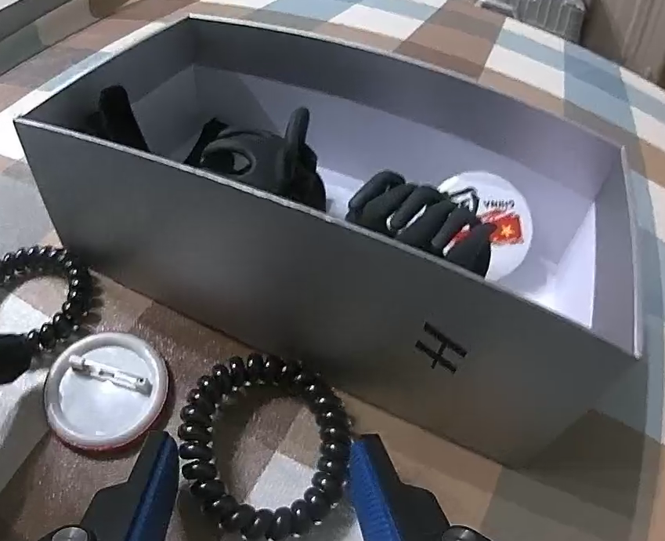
1. Say the depth of point <300, 467>.
[1] 6.7 centimeters
[2] 12.8 centimeters
2
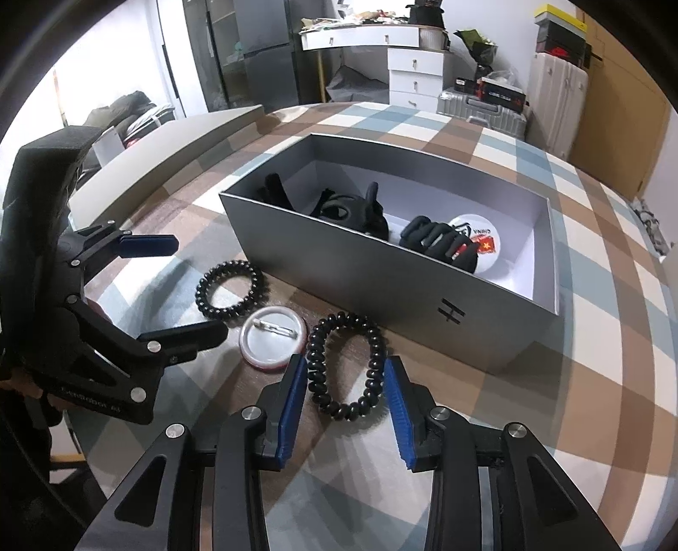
2. Say the depth of point <353, 262>.
[1] 6.1 centimeters
[2] 12.1 centimeters
2
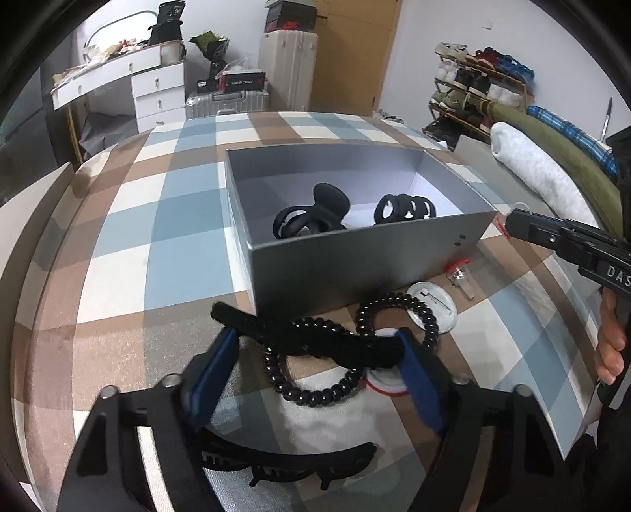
3. Say the depth of point <231, 98>.
[1] 52.5 centimeters
[2] 191.1 centimeters
[3] 100.2 centimeters
3
